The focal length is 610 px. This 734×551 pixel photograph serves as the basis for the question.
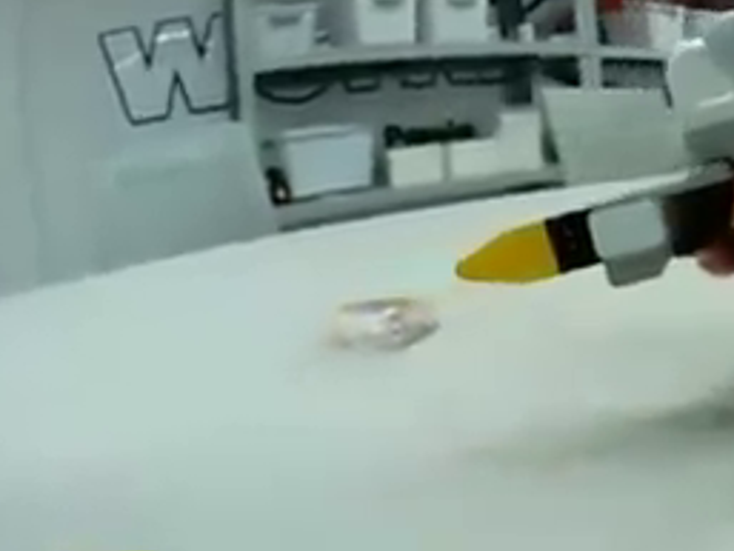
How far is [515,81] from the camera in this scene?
11.242 ft

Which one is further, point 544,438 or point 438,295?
point 438,295

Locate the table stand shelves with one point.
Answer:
(452, 55)

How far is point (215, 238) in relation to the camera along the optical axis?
159.0 cm

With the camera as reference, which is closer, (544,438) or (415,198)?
(544,438)

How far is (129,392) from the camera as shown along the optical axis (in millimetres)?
443

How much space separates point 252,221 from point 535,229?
1.420 m

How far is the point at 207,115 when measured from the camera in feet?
9.998

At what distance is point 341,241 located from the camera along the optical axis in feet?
3.336

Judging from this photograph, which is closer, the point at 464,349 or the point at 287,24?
the point at 464,349

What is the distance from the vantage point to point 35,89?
2.656 meters

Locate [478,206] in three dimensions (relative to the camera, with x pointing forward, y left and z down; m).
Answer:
(1.206, -0.222, -0.139)

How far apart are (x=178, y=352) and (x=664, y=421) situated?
40.8 cm

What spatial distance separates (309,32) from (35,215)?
1.615 meters

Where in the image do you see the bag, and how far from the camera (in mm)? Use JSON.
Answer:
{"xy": [381, 321], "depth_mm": 453}

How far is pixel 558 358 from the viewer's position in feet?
1.241

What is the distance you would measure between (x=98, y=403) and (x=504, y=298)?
36.0 centimetres

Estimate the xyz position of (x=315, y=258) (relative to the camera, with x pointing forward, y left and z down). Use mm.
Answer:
(884, 76, -25)

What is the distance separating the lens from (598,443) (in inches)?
10.31
